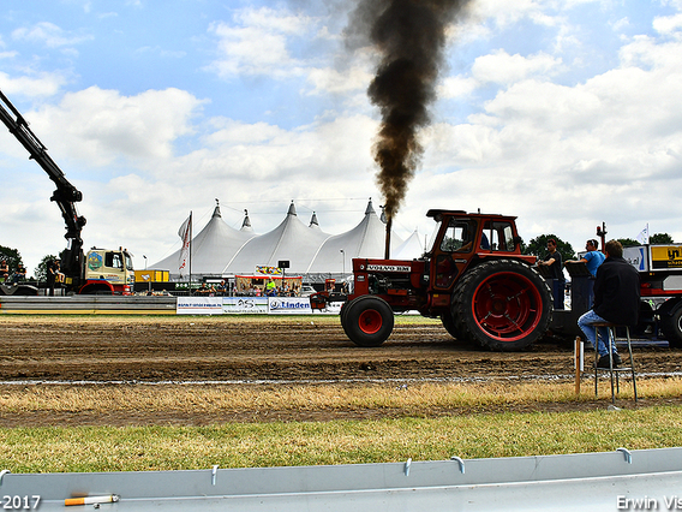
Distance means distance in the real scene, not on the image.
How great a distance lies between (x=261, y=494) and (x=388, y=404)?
231 centimetres

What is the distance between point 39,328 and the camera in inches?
506

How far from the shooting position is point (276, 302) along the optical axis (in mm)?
20420

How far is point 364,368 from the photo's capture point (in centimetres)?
705

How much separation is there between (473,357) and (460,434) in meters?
4.63

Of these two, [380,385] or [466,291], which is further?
[466,291]

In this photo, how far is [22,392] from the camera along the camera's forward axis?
526cm

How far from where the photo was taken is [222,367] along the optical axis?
709 cm

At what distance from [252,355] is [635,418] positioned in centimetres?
566

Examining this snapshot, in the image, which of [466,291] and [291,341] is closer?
[466,291]

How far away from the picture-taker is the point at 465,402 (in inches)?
194

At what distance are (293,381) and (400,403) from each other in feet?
5.38

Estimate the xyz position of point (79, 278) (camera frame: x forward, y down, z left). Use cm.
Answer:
(2234, 93, 1086)

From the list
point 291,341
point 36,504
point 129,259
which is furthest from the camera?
point 129,259

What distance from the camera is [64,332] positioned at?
1208 cm

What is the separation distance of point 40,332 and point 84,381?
23.5ft

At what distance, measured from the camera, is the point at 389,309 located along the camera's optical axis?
9357mm

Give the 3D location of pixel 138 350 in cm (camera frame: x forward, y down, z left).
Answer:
(909, 159, 342)

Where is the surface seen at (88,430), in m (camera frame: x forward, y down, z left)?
(3.81, 1.24, 1.79)

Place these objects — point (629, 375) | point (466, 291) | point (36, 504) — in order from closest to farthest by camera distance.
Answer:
point (36, 504), point (629, 375), point (466, 291)

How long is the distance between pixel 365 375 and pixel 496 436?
303 centimetres

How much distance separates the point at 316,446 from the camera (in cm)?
337
